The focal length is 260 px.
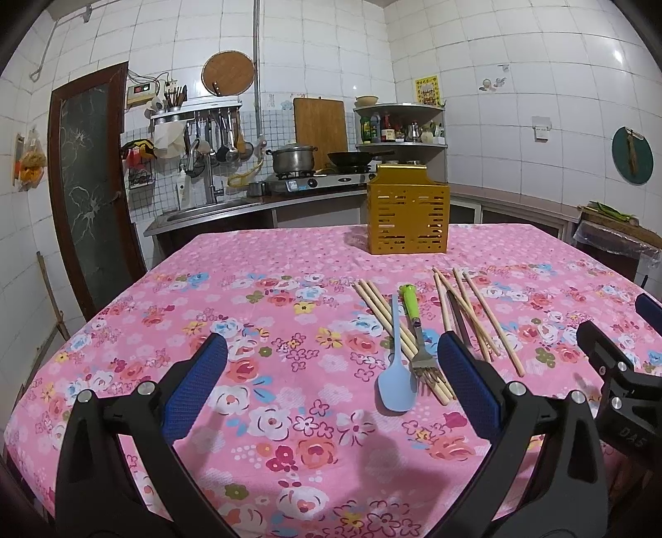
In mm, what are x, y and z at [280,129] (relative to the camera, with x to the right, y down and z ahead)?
(-350, -936, 1587)

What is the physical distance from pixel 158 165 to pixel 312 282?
1.50 metres

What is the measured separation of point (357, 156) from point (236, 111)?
0.84 m

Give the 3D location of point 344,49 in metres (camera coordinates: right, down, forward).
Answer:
(0.118, -1.817, 1.593)

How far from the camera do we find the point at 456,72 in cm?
140.3

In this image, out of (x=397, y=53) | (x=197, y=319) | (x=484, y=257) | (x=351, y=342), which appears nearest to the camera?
(x=351, y=342)

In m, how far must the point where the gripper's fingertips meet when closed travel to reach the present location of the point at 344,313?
0.17

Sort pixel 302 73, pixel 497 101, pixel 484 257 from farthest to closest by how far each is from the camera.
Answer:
1. pixel 302 73
2. pixel 497 101
3. pixel 484 257

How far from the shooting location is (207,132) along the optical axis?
130.3 cm

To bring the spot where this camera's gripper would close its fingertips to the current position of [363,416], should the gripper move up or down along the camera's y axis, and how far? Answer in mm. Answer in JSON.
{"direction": "down", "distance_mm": 77}

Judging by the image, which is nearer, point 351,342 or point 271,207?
point 351,342

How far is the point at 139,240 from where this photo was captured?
51.19 inches

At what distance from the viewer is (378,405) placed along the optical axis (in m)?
0.17

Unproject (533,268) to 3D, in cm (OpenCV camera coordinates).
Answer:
(37.2, 0.8, 36.0)

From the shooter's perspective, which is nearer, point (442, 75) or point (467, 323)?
point (467, 323)

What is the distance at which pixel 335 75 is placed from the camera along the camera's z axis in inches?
64.85

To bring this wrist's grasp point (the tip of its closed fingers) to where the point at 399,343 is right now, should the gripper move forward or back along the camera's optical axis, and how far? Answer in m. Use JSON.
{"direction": "forward", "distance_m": 0.098}

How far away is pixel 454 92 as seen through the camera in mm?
1501

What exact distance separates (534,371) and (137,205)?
1825 mm

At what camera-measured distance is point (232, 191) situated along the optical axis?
1.52m

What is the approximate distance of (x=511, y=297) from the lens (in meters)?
0.29

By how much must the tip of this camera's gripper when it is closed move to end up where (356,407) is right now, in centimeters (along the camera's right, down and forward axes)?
(2.0, 7.3, 4.1)

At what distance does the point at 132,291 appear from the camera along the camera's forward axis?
343 millimetres

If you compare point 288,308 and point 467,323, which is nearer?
point 467,323

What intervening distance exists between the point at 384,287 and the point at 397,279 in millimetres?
34

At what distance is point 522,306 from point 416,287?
0.519 feet

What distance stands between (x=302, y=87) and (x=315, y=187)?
0.94m
